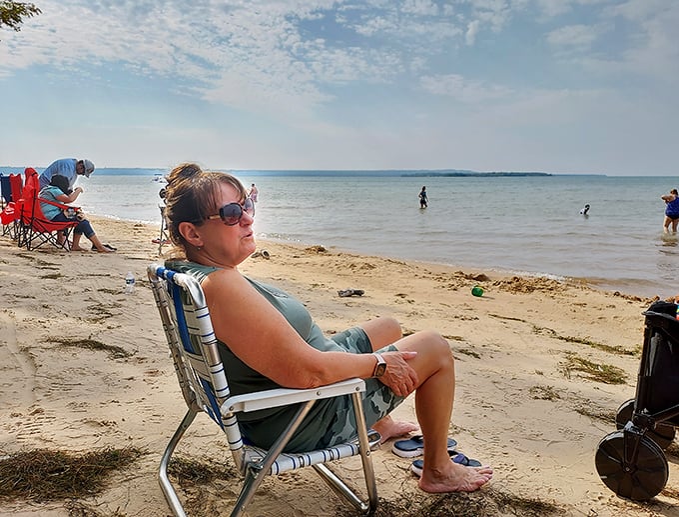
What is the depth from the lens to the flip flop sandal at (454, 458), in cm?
271.1
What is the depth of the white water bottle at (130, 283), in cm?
613.7
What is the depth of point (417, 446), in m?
2.88
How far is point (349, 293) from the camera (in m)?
7.21
